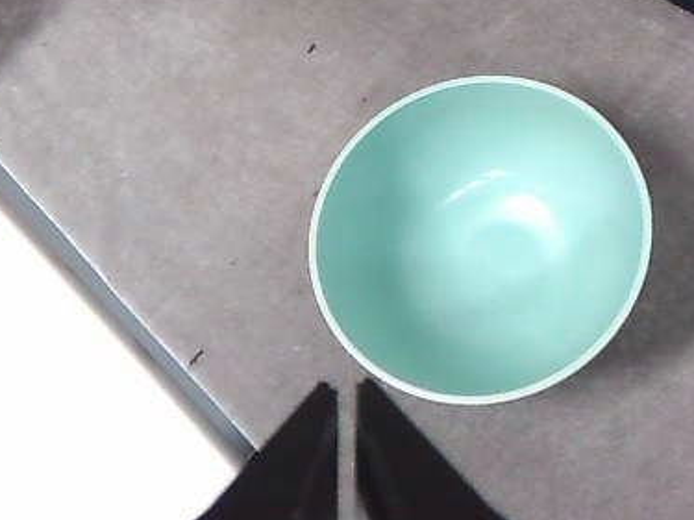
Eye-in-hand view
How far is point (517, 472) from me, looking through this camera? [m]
0.317 m.
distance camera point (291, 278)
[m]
0.372 m.
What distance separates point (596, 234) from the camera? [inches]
12.6 in.
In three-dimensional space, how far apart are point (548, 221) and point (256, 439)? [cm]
15.2 cm.
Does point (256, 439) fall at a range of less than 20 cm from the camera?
No.
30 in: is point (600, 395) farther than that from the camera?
No.
